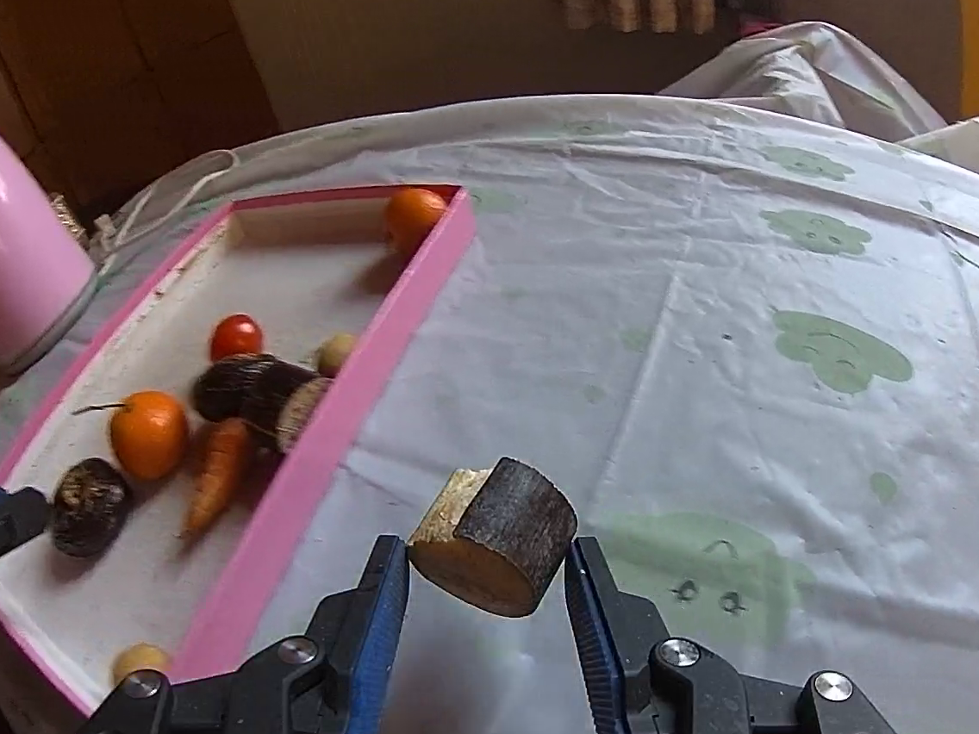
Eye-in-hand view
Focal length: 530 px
> How wide must the gripper open to fit around the dark-skinned cut chunk? Use centimetres. Answer in JSON.
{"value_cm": 3.1}
> Checking: how far is the dark-skinned cut chunk from my camera right now? Use centimetres. Answer in JSON.
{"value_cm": 10.3}
